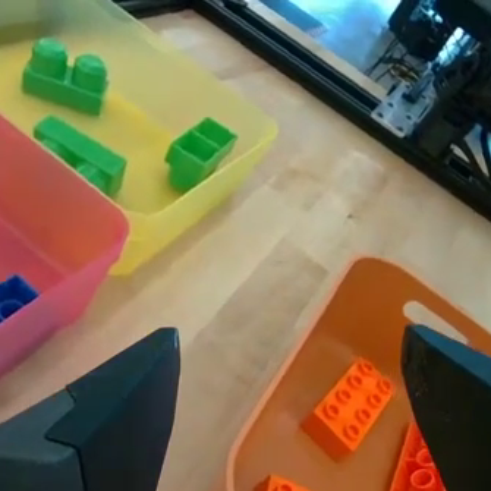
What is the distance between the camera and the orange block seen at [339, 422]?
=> 0.278 meters
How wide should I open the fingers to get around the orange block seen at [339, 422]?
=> 0.031 meters
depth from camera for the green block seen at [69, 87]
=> 0.380 meters
